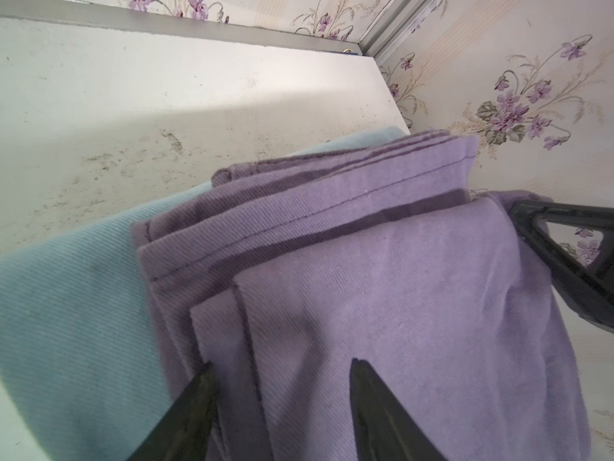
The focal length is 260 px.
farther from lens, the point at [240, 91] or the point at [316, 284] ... point at [240, 91]
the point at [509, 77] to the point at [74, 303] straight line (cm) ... 50.4
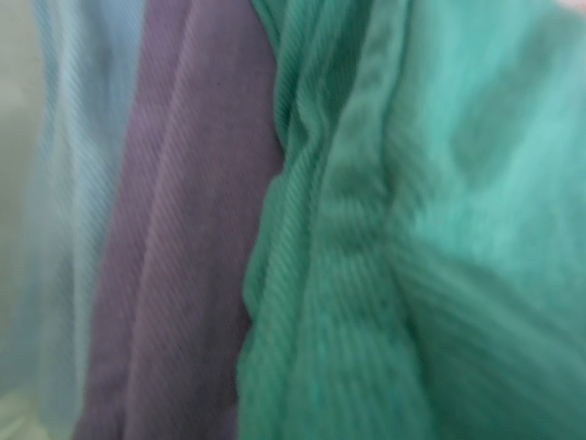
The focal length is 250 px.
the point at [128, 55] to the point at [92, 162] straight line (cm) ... 3.0
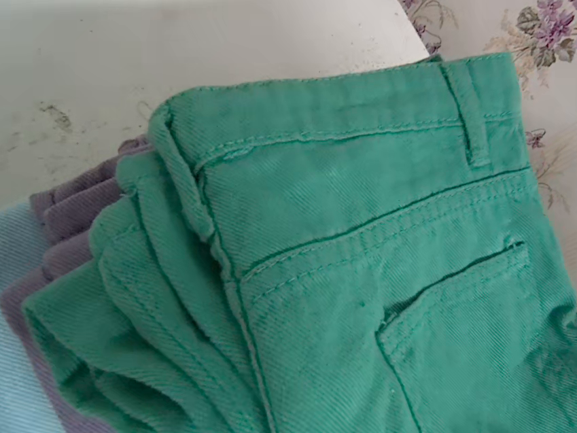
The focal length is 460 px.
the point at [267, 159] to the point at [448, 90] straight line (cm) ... 10.4
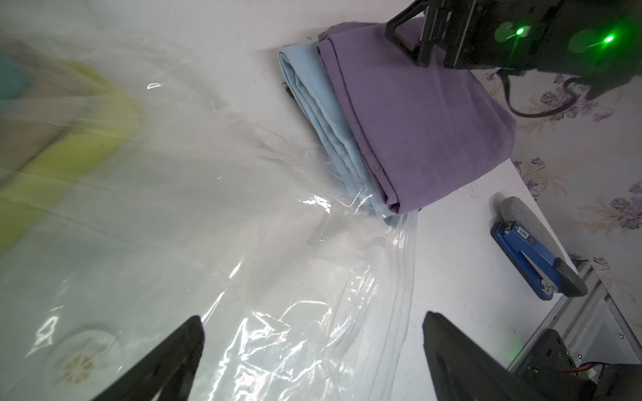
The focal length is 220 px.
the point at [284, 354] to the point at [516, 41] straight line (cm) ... 37.9
